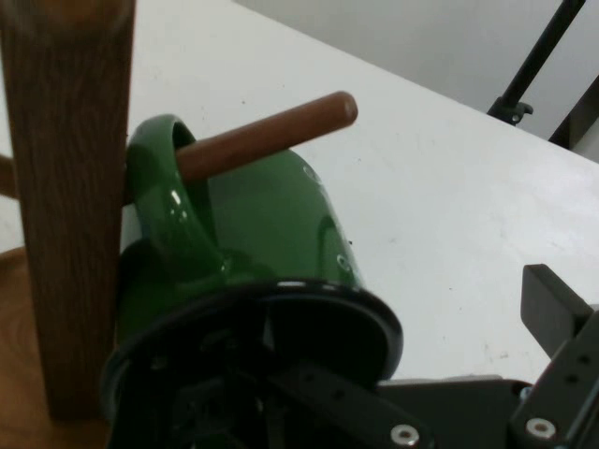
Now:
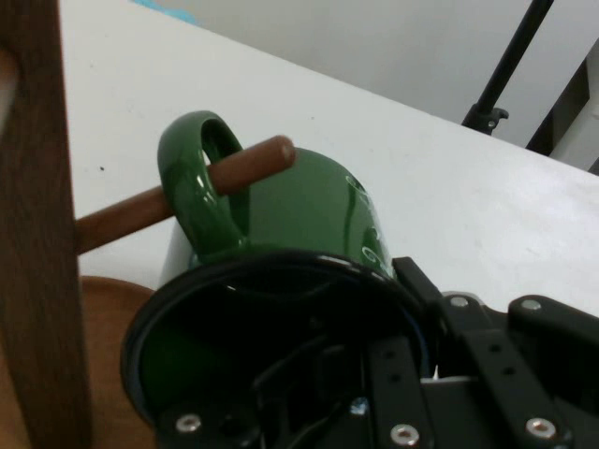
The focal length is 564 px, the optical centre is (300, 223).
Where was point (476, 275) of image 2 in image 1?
[500, 265]
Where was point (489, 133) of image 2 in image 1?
[515, 126]
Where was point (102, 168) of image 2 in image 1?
hidden
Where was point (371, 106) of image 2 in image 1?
[398, 90]
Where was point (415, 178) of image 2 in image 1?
[441, 165]
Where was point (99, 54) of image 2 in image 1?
hidden
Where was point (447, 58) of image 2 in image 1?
[472, 51]
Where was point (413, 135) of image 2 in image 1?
[440, 122]
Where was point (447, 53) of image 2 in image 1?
[473, 46]
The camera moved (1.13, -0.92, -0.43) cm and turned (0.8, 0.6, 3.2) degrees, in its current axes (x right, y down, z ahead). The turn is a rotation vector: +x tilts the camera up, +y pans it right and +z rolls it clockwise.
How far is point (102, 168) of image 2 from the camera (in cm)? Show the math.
In image 1: hidden, so can't triangulate
Estimated depth ≈ 36.1 cm
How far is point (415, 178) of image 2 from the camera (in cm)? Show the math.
In image 1: (441, 165)
Lens distortion: small
Corrected for the turn = (441, 165) rotated by (-0.8, -0.6, -3.2) degrees = (431, 165)
Shift in x = 431 - 415 = 16 px
Pixels from centre = 431 - 300 = 131 px
Depth = (focal length · move right - pixels from centre · move ahead) / shift = (564 · 1.13 - 131 · (-0.43)) / 16 = (637.32 - (-56.33)) / 16 = 693.65 / 16 = 43.4 cm
